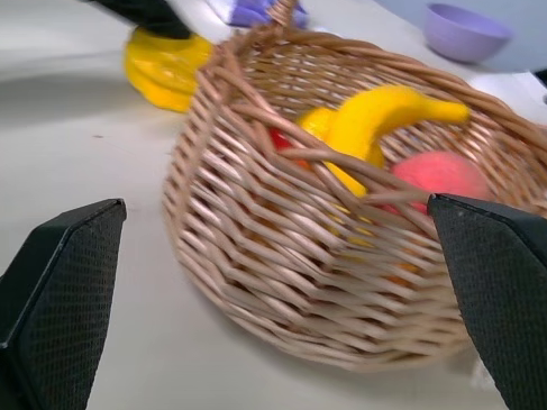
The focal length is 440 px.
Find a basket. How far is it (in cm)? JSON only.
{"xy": [336, 278], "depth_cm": 17.9}
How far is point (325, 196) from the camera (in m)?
0.164
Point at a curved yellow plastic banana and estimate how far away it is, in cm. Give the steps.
Location: (161, 65)
Endpoints: (148, 98), (172, 39)
Size in the image = √((172 − 148)² + (98 − 39)²) = 64 px
Physical size ≈ 5.2 cm
Depth = focal length × physical size ÷ size in the image = 440 × 5.2 ÷ 64 = 35.8 cm
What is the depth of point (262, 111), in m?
0.168
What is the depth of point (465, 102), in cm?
27.9
